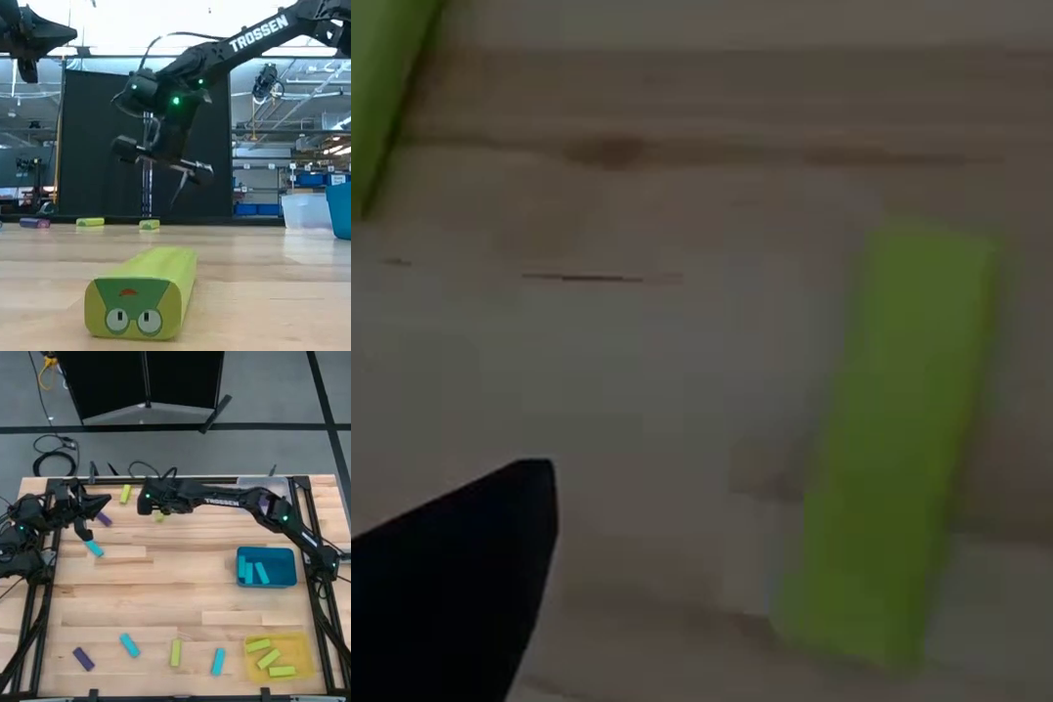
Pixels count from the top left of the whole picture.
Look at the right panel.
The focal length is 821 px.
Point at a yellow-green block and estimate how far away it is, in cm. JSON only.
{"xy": [890, 443], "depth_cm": 14.0}
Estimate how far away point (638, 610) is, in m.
0.165
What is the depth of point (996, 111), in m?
0.154
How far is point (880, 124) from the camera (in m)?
0.160
